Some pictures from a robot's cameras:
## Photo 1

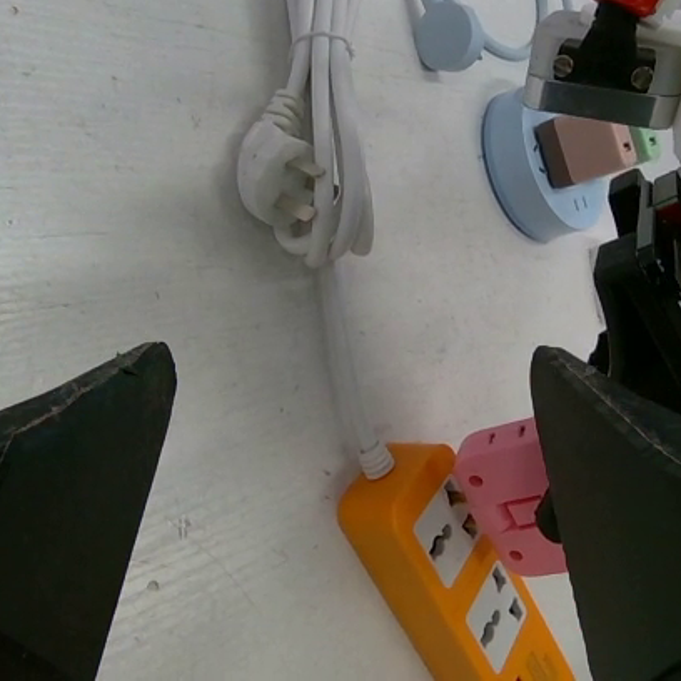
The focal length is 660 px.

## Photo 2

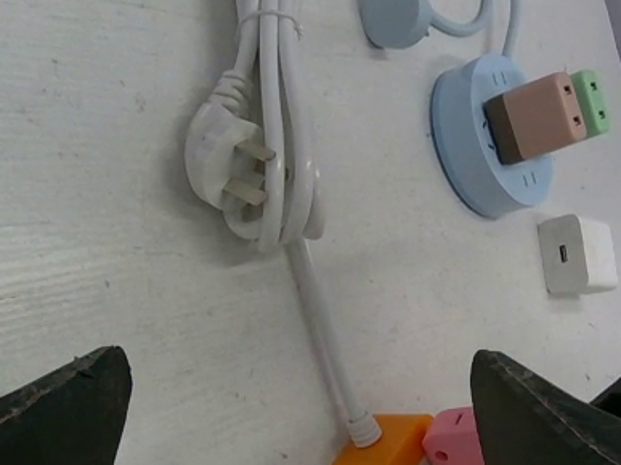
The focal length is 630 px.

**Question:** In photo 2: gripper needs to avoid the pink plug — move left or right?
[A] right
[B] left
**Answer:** [B] left

